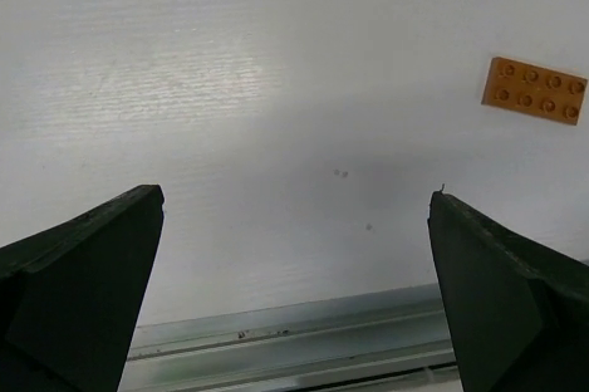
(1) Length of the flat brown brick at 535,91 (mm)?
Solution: roughly 66 mm
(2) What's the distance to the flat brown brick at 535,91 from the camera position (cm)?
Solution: roughly 32 cm
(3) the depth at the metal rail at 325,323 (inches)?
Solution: roughly 13 in
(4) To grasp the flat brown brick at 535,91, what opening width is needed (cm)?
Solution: roughly 3 cm
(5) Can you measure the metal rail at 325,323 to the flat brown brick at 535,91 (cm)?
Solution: roughly 21 cm
